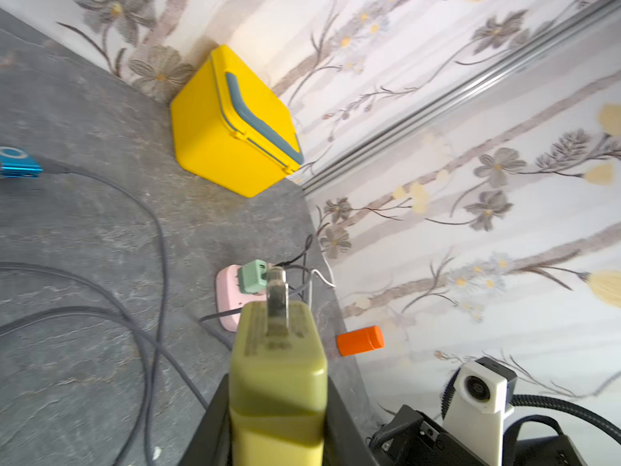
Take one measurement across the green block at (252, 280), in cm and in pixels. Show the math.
Real size ≈ 4.9 cm
Opposite edges: (252, 261), (252, 293)
Apparent size = 293 - 261 = 32 px
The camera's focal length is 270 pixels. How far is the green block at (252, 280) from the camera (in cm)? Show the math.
Depth = focal length · real size / apparent size = 270 · 4.9 / 32 = 41.3 cm
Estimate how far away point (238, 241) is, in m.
0.547
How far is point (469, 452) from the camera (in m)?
0.242
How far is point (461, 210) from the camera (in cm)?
75.2
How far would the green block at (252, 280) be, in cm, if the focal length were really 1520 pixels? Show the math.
Depth = focal length · real size / apparent size = 1520 · 4.9 / 32 = 232.8 cm
